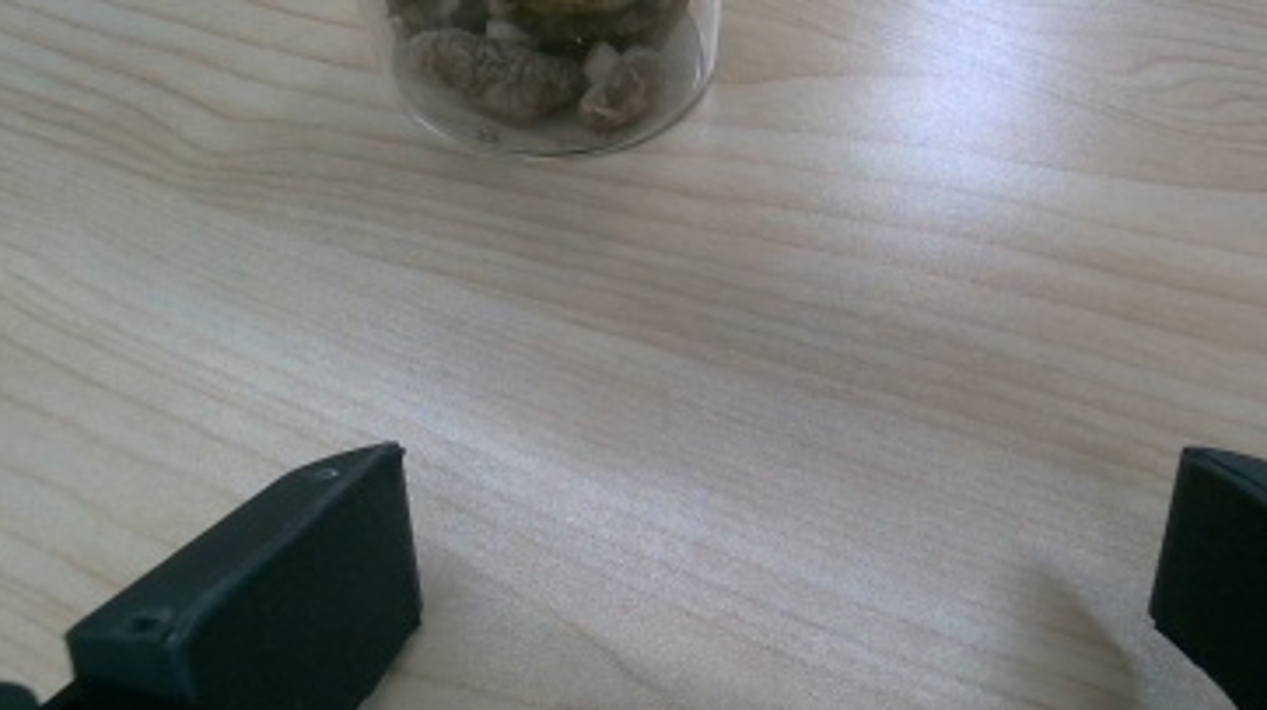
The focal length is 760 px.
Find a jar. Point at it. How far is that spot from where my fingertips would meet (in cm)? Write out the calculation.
Where the fingertips would meet: pixel (779, 463), depth ≈ 11.2 cm
Jar: pixel (533, 78), depth ≈ 12.3 cm
Ahead = object depth - fingertip depth = 12.3 - 11.2 = 1.1 cm
Right of the fingertips ≈ -3.9 cm
Down from the fingertips ≈ -6.2 cm
Total distance = √(ahead² + right² + down²) = √(1.1² + (-3.9)² + (-6.2)²) = 7.4 cm
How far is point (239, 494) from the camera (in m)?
0.101
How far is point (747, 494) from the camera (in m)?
0.107
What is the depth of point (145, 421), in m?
0.105
